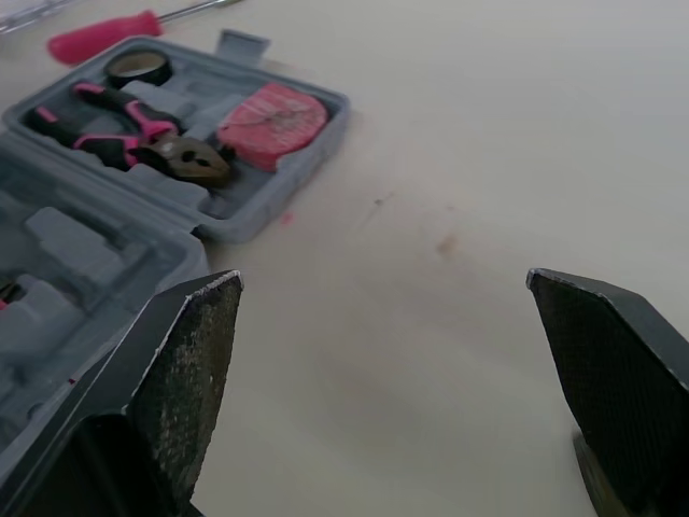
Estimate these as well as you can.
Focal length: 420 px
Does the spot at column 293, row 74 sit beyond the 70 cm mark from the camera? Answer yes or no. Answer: no
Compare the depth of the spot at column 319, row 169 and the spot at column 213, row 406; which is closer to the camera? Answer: the spot at column 213, row 406
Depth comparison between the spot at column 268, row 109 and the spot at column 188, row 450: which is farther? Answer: the spot at column 268, row 109
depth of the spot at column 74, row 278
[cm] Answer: 20.2 cm
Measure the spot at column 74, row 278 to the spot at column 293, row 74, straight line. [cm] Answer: 19.9 cm
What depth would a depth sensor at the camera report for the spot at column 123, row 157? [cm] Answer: 23.3 cm
